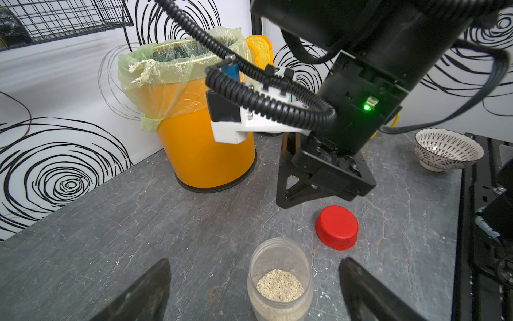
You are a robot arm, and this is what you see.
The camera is 33 centimetres above the table.
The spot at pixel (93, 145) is 8 centimetres above the table.
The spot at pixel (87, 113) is 15 centimetres above the table.
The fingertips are 23 centimetres off the table.
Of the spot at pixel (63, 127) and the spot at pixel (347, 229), the spot at pixel (347, 229) is lower.
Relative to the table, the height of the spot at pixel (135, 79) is 25 centimetres.
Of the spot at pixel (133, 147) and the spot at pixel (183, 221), the spot at pixel (183, 221) is lower.
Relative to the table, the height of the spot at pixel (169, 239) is 0 centimetres.
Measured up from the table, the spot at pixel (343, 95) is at 27 centimetres.
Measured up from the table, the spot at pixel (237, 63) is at 29 centimetres.
